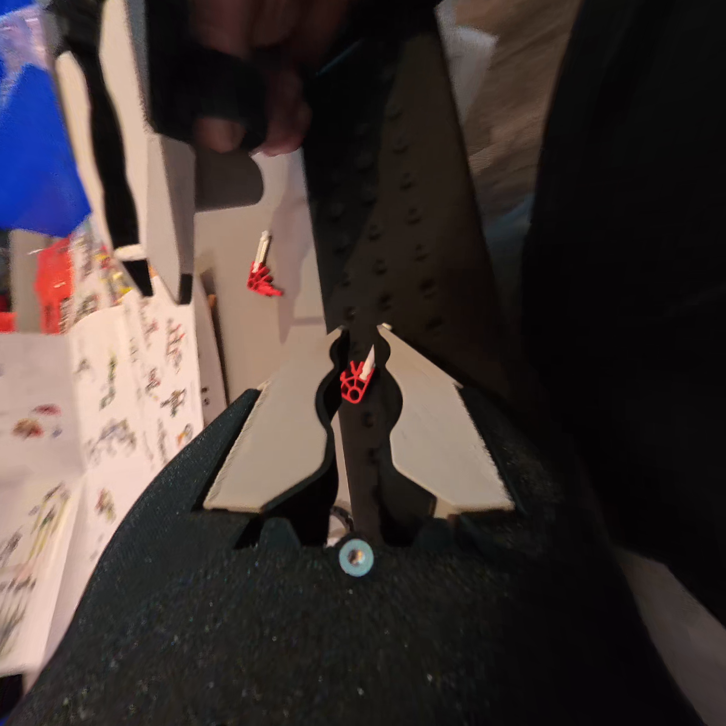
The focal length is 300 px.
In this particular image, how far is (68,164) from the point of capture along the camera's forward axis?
0.324m

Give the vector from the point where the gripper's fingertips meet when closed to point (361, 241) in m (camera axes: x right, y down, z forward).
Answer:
(-0.001, -0.058, 0.031)

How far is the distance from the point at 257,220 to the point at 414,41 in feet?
0.511

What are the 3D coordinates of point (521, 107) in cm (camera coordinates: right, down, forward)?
(45.6, -73.4, 87.5)

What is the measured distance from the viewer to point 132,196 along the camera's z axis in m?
0.149

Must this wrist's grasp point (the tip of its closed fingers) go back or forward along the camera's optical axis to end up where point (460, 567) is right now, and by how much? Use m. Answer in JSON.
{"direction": "back", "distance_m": 0.102}

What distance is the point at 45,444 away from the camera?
0.369 meters

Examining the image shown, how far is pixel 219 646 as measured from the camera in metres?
0.042

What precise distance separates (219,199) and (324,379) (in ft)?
0.350

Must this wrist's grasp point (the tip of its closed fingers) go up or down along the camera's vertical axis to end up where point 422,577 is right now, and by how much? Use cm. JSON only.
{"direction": "down", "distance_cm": 5.0}

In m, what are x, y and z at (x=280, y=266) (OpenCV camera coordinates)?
(-0.065, -0.076, 0.240)

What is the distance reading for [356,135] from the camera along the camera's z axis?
186 mm

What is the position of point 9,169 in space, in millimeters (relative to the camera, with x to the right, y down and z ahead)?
(-366, -200, 315)

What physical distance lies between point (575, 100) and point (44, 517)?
0.604 meters

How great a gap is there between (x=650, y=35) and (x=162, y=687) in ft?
0.619

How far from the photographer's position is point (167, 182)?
0.376 feet

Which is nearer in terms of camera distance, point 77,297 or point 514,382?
point 514,382

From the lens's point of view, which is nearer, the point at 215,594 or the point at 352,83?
the point at 215,594

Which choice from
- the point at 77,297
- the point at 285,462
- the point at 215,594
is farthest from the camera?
the point at 77,297

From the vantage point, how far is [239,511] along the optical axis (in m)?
0.062

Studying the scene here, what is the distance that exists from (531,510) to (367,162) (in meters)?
0.195

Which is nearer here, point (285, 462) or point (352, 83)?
point (285, 462)

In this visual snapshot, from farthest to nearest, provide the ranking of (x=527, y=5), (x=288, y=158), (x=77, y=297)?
1. (x=527, y=5)
2. (x=77, y=297)
3. (x=288, y=158)

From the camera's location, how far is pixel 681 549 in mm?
124

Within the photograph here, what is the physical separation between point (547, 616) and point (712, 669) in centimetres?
29.2

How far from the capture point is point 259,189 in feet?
0.515

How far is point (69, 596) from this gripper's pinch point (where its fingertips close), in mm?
474
